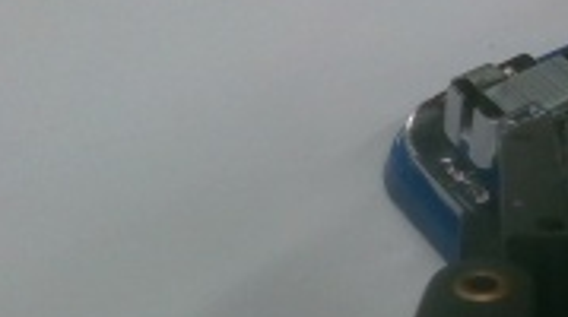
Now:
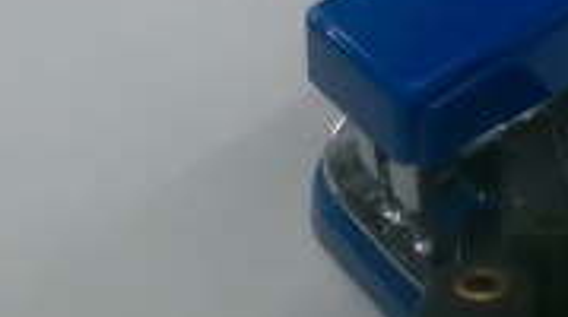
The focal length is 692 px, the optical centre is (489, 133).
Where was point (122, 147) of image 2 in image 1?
[228, 116]
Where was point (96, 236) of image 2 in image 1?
[210, 181]
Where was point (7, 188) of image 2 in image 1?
[135, 138]
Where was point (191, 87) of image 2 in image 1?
[284, 76]
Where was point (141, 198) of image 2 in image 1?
[245, 156]
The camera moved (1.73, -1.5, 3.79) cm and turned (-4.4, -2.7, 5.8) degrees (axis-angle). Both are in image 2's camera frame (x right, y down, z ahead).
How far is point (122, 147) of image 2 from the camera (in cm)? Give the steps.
In image 1: (228, 116)
Lens distortion: small
Corrected for the turn = (228, 116) rotated by (4.4, 2.7, -5.8) degrees = (261, 88)
Disparity in x = 261 - 122 = 139 px
Pixels from centre = 261 - 489 = -228 px
Depth = (focal length * move right - pixels from centre * move ahead) / disparity = (692 * 1.73 - (-228) * 3.79) / 139 = (1197.16 - (-864.12)) / 139 = 2061.28 / 139 = 14.8 cm
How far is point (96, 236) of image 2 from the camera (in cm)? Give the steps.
In image 1: (210, 181)
Lens distortion: small
Corrected for the turn = (210, 181) rotated by (4.4, 2.7, -5.8) degrees = (252, 153)
Disparity in x = 252 - 96 = 156 px
Pixels from centre = 252 - 489 = -237 px
Depth = (focal length * move right - pixels from centre * move ahead) / disparity = (692 * 1.73 - (-237) * 3.79) / 156 = (1197.16 - (-898.23)) / 156 = 2095.39 / 156 = 13.4 cm
